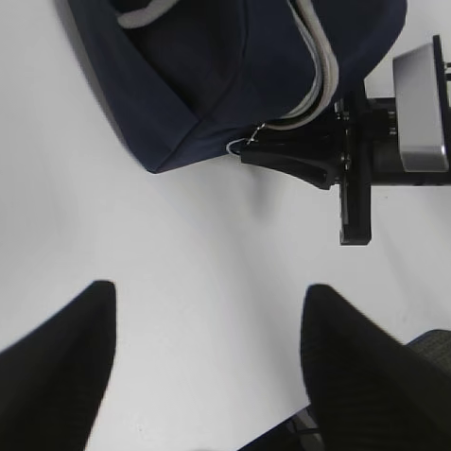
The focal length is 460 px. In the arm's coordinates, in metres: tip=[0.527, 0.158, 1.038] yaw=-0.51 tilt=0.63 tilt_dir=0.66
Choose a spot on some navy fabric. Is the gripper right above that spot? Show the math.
Navy fabric: pixel (190, 80)
Spot straight below the gripper: (117, 317)
Offset right in the image ≈ 0.022 m
Offset up in the image ≈ 0.138 m
Image right, in the arm's axes = (cos(yaw), sin(yaw)) = (cos(-0.51), sin(-0.51)) = (0.873, -0.488)
Image up, in the arm's axes = (-sin(yaw), cos(yaw)) = (0.488, 0.873)
Move = offset right × image right + offset up × image up = 0.022 × (0.873, -0.488) + 0.138 × (0.488, 0.873) = (0.087, 0.110) m
Target = tip + move = (0.527, 0.158) + (0.087, 0.110) = (0.614, 0.268) m
Distance to move = √(0.087² + 0.110²) = 0.140 m
Lined up (within 0.02 m)? 0.140 ≥ 0.02, so no
